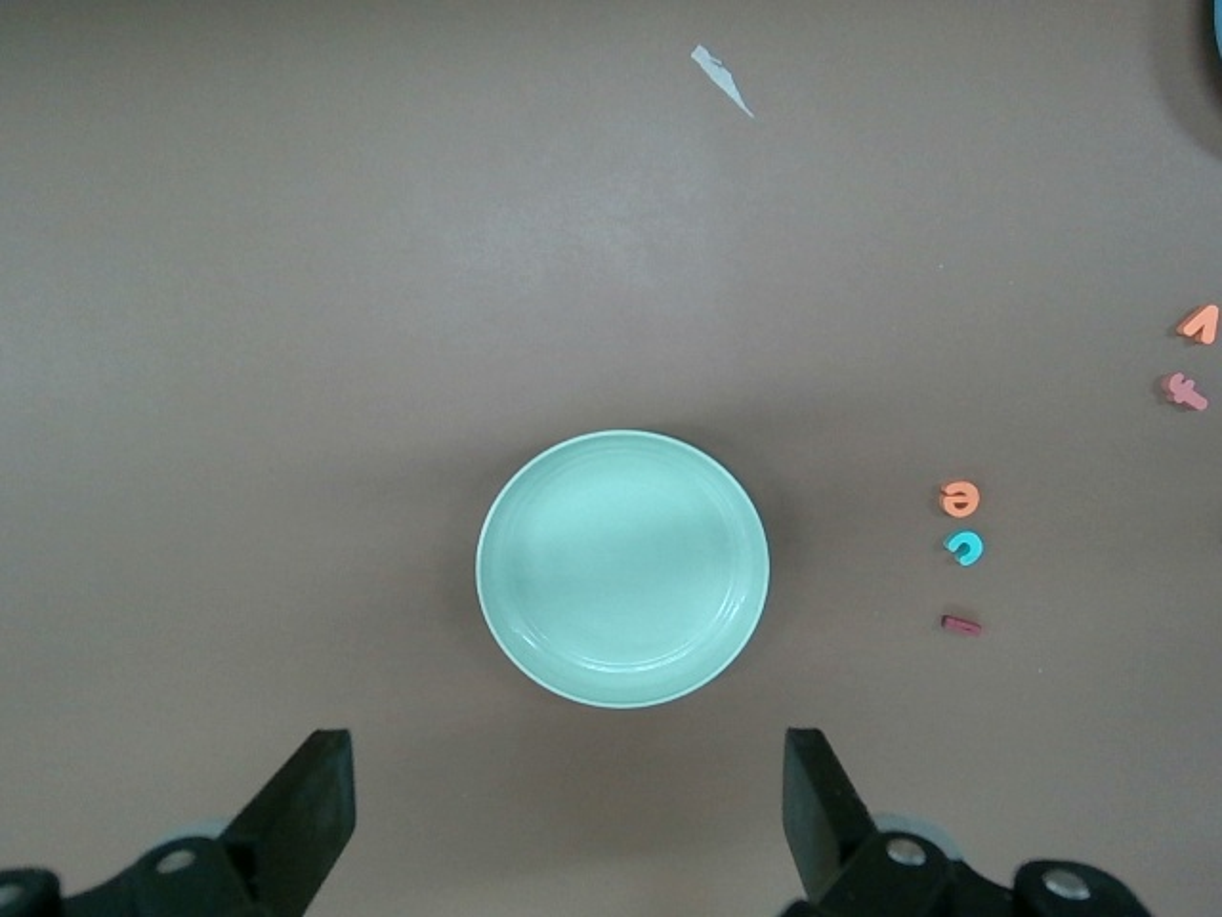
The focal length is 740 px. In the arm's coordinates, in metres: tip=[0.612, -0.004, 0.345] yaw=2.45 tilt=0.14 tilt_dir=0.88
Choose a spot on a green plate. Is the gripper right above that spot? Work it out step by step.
Green plate: pixel (625, 566)
Where the gripper would land: (600, 446)
Gap right in the picture ≈ 0.015 m
Gap up in the picture ≈ -0.087 m
Picture right, in the arm's axes = (cos(yaw), sin(yaw)) = (cos(2.45), sin(2.45)) = (-0.770, 0.638)
Picture up, in the arm's axes = (-sin(yaw), cos(yaw)) = (-0.638, -0.770)
Move = gap right × picture right + gap up × picture up = 0.015 × (-0.770, 0.638) + (-0.087) × (-0.638, -0.770) = (0.044, 0.077) m
Goal = tip + move = (0.612, -0.004) + (0.044, 0.077) = (0.656, 0.073) m
Distance to move = √(0.044² + 0.077²) = 0.089 m
Lined up (within 0.02 m)? 0.089 ≥ 0.02, so no
